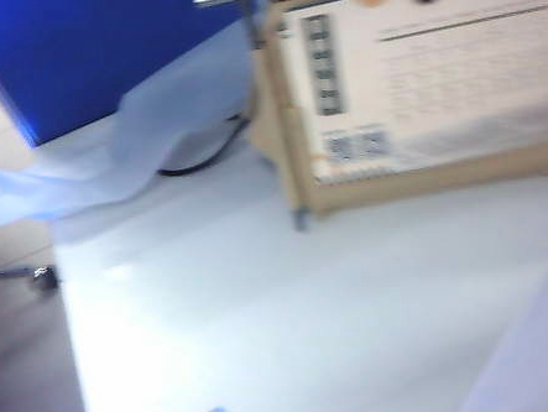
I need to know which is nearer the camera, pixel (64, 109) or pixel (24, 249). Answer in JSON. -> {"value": "pixel (64, 109)"}
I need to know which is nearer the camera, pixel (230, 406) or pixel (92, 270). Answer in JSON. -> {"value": "pixel (230, 406)"}
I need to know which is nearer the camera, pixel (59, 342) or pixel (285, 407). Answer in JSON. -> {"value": "pixel (285, 407)"}
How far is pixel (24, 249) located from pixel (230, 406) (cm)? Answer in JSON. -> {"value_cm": 129.6}
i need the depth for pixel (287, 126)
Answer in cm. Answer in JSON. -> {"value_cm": 36.7}
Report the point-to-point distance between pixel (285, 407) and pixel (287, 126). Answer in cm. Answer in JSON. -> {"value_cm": 17.3}
